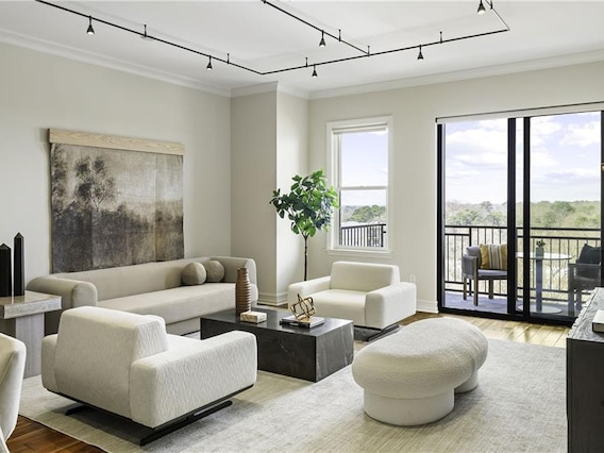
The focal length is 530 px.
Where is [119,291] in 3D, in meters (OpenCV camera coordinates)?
(-1.86, 0.67, 5.33)

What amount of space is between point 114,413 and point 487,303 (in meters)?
4.64

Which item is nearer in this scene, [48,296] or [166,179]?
[48,296]

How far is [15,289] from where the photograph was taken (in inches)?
168

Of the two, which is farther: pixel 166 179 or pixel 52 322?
pixel 166 179

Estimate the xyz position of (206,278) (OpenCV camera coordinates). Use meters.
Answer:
(-1.10, 0.60, 6.08)

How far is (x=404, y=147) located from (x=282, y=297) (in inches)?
97.9

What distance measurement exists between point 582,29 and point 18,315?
17.4 feet

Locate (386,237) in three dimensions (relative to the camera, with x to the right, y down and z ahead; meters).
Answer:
(1.09, 0.14, 6.84)

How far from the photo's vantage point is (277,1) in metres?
4.01

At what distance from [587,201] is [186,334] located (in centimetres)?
435

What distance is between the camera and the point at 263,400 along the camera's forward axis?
138 inches

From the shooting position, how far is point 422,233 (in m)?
6.48

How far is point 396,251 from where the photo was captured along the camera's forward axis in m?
6.70

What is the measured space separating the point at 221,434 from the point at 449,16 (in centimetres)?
367

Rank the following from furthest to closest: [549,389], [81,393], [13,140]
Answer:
1. [13,140]
2. [549,389]
3. [81,393]

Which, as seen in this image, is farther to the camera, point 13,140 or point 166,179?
point 166,179

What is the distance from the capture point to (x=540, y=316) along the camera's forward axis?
5.84 metres

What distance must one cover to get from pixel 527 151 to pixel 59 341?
5.04m

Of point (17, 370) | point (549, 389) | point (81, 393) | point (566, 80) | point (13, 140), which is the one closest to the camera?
point (17, 370)

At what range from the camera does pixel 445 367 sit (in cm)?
310

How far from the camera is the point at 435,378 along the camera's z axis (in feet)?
9.97

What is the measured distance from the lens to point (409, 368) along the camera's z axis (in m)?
3.04
